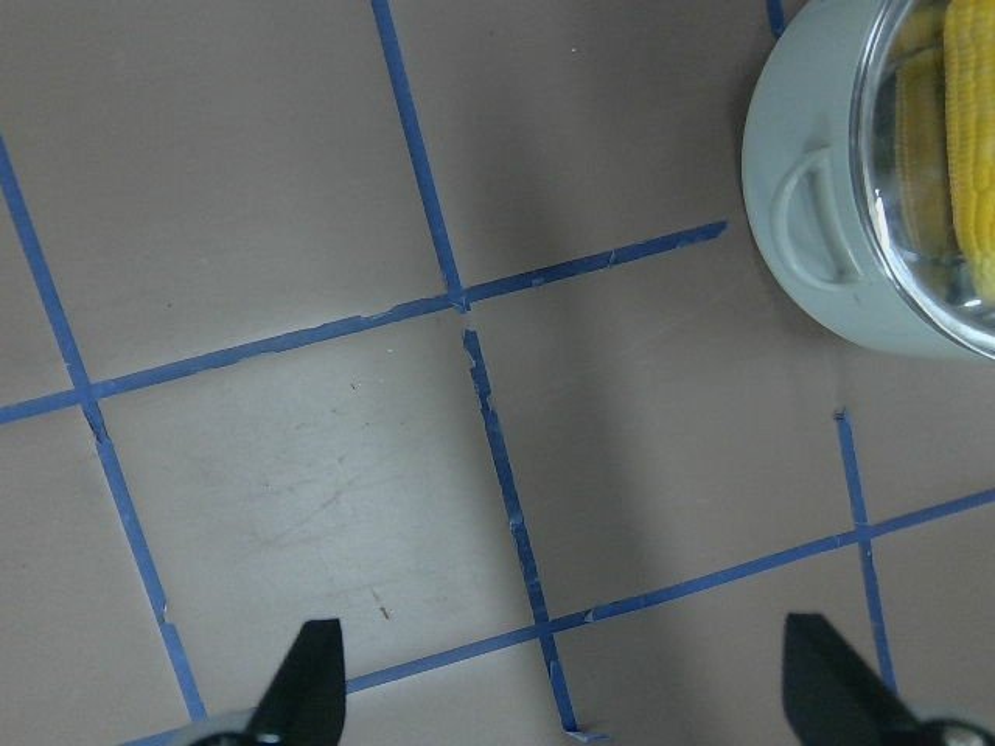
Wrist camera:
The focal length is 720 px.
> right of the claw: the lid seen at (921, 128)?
Yes
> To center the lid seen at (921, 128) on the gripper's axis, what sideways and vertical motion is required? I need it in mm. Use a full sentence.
The sideways and vertical offset from the gripper's axis to the lid seen at (921, 128) is 242 millimeters to the right and 176 millimeters up.
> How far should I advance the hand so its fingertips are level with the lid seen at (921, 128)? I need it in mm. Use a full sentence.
Measured along the approach axis, the fingertips are short of the lid seen at (921, 128) by 304 millimeters.
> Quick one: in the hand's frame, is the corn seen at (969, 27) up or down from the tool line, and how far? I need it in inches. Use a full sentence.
For the arm to point straight at the corn seen at (969, 27), its up/down shift in the gripper's own frame is 8.7 inches up.
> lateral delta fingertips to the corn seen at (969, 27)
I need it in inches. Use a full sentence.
The TCP must translate sideways to align with the corn seen at (969, 27), by 9.5 inches to the right.
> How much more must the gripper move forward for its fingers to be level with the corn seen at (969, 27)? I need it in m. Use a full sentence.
Along where the gripper points, the separation between its tips and the corn seen at (969, 27) is 0.259 meters.
